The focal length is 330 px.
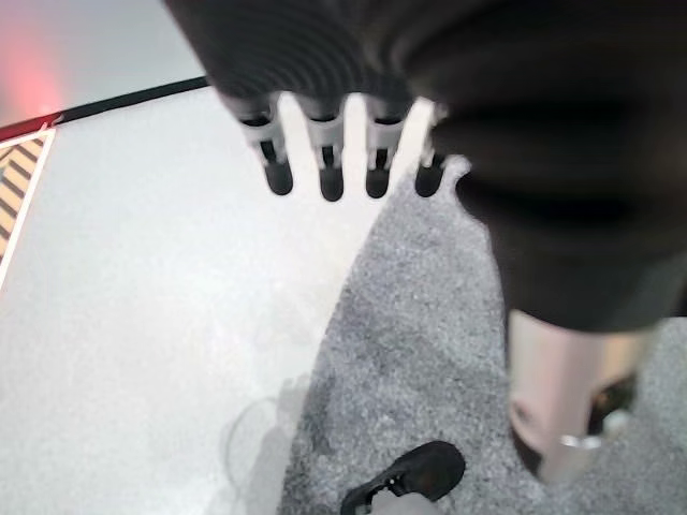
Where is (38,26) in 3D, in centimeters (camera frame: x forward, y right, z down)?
(74.2, -71.5, -57.4)

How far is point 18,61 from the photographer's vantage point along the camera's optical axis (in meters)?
0.782

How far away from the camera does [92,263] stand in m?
0.695

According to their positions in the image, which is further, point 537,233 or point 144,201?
point 144,201

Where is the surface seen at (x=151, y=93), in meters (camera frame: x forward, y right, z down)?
(0.946, -0.563, -0.519)

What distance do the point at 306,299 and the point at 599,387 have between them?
0.566 metres

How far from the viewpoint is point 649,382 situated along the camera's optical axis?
22.28 inches

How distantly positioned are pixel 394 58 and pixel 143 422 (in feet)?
2.155

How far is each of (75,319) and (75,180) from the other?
0.386 metres

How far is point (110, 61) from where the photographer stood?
2.809 feet

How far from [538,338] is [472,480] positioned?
1.650 ft

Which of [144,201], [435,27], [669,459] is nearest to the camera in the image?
[435,27]

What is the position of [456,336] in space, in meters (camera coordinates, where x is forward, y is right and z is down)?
(0.607, 0.191, 0.108)

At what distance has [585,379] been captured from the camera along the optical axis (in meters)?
0.103

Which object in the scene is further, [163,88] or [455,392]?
[163,88]

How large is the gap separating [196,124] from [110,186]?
27.1 centimetres

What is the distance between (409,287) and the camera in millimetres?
658

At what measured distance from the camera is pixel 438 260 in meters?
0.685

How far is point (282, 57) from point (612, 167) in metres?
0.084

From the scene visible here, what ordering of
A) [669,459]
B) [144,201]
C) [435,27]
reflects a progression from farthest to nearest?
[144,201] → [669,459] → [435,27]

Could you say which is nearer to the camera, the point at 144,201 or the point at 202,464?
the point at 202,464

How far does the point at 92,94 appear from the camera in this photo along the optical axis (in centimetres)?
90.5

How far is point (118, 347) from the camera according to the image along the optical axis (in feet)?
2.004
